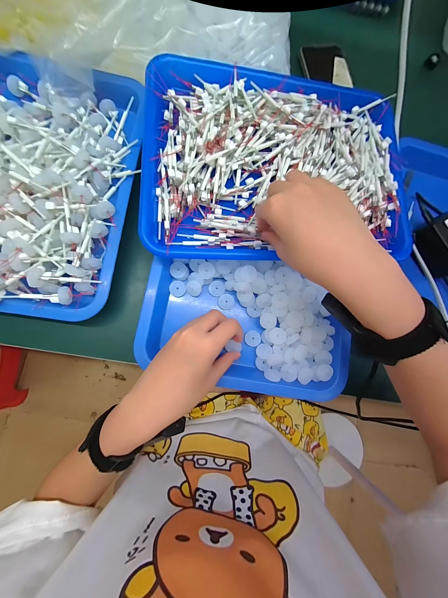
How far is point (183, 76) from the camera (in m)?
0.259
